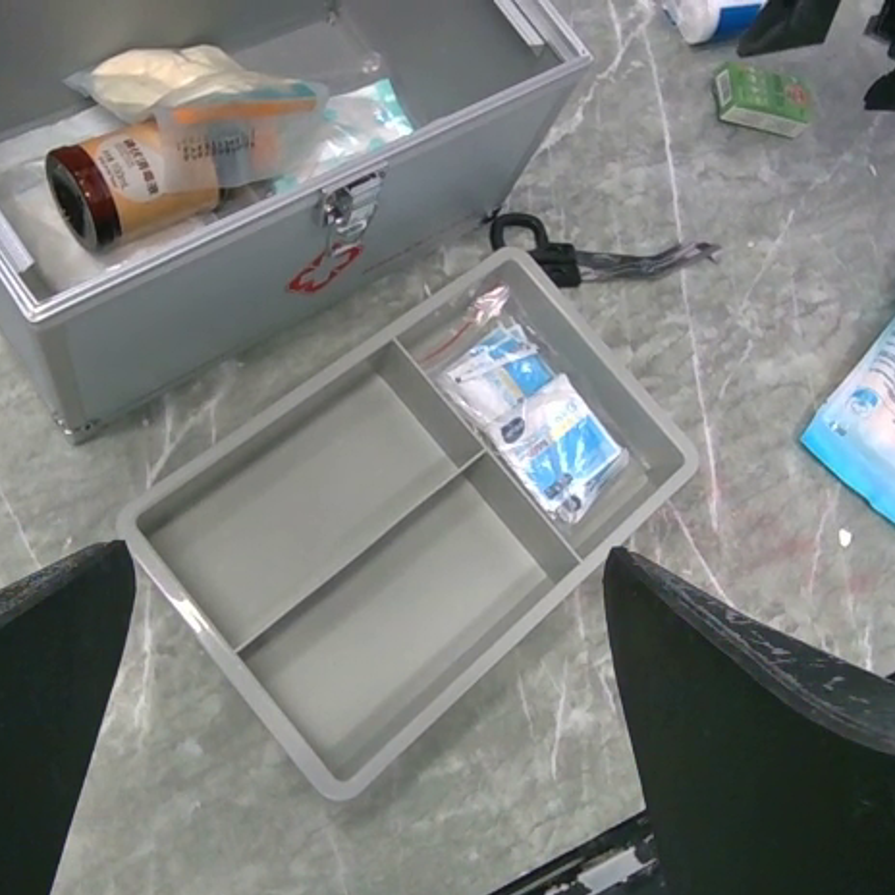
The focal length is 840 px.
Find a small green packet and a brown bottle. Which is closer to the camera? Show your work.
Small green packet: at (760, 97), depth ≈ 51.5 cm
Brown bottle: at (108, 172), depth ≈ 34.2 cm
Depths: 34.2 < 51.5
Closer: brown bottle
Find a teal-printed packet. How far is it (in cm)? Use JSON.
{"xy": [892, 429], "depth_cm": 46.9}
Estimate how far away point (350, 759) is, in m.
0.350
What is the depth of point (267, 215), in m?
0.288
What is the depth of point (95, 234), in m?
0.349
